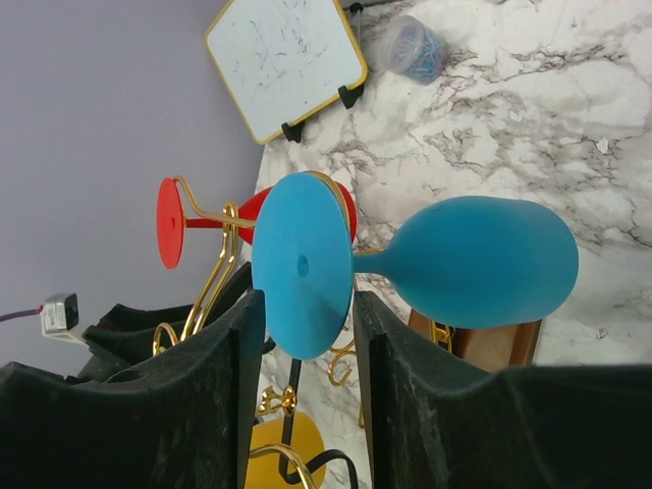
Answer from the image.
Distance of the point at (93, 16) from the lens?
610 millimetres.
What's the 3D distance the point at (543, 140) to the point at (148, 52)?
625 millimetres.
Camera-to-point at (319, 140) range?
642 millimetres.
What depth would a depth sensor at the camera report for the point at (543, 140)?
360 millimetres.
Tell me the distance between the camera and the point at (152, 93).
689 millimetres.
